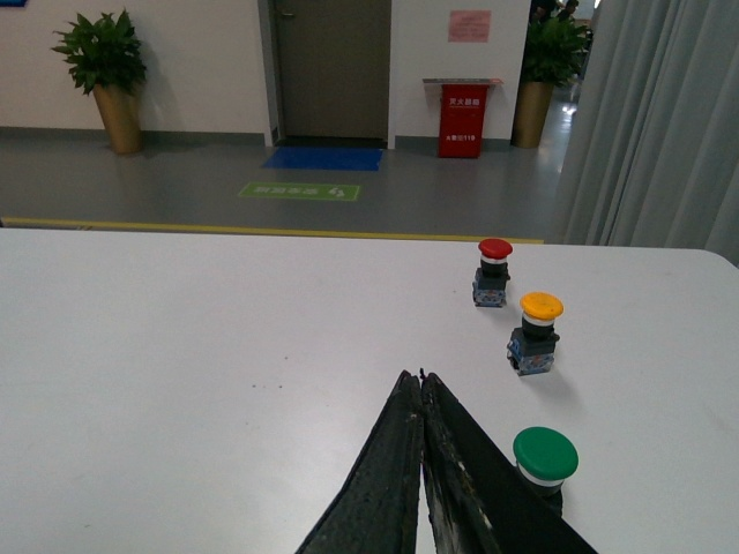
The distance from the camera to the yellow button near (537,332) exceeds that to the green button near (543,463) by 151 mm.
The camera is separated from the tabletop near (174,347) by 474 mm.
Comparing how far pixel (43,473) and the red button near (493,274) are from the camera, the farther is the red button near (493,274).
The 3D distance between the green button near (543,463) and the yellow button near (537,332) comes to 170 mm.
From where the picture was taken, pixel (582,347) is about 478 mm away.
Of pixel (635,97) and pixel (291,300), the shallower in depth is pixel (291,300).
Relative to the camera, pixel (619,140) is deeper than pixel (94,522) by 906 mm.
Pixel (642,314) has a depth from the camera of 531 mm.
